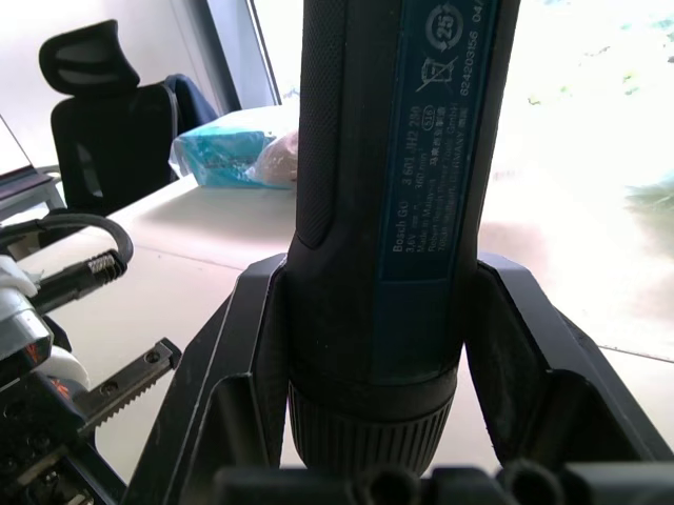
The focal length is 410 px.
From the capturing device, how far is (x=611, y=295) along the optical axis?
27.0cm

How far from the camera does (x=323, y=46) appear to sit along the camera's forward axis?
0.205 feet

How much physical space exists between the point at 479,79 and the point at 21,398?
0.156 meters

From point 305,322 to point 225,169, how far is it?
24.88 inches

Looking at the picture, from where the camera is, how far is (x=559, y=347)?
6.1cm

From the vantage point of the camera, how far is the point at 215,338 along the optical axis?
6.5 centimetres

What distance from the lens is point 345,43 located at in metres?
0.060

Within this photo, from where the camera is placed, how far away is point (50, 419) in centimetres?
13.1

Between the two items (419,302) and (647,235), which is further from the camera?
(647,235)

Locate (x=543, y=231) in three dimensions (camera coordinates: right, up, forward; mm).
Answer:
(179, 16, 355)

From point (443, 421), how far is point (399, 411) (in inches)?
0.58

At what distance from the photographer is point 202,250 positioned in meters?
0.496

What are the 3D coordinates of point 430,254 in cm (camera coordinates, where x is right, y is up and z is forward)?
(1.6, -0.1, 6.9)

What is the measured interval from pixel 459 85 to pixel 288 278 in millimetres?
45

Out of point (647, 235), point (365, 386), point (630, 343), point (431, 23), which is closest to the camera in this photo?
point (431, 23)

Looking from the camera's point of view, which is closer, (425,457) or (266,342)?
(266,342)

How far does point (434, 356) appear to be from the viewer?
0.253 ft

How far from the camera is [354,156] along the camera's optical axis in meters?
0.064

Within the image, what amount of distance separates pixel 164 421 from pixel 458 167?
57 mm

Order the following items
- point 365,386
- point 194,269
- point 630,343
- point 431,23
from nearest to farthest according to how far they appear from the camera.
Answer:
1. point 431,23
2. point 365,386
3. point 630,343
4. point 194,269

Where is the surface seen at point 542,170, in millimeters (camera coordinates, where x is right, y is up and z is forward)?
(230, 88, 457)

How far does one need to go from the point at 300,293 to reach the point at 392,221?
2.3cm

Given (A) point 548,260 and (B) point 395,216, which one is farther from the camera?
(A) point 548,260
